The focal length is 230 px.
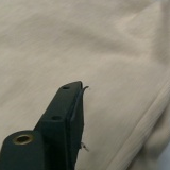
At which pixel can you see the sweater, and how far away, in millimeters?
[17, 46], 245 millimeters

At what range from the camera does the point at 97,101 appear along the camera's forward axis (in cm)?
18.7

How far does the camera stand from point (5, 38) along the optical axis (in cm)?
25.2

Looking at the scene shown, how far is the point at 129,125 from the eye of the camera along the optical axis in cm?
16.3

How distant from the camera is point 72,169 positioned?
82mm

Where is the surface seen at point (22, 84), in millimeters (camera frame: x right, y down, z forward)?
(-55, 0, 216)

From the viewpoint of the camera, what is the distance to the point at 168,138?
0.536ft

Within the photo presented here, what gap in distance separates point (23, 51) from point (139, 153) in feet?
0.500

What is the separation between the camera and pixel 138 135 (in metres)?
0.156

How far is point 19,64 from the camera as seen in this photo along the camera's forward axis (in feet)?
0.759

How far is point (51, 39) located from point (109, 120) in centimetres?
11.7

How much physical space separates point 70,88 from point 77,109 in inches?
0.56

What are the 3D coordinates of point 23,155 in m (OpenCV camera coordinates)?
(-0.016, 0.019, 0.064)

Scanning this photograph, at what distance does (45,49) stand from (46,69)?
0.027m

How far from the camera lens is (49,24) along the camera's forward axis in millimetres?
255

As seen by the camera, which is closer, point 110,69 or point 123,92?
point 123,92

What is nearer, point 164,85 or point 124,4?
point 164,85

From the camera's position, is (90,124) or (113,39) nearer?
(90,124)
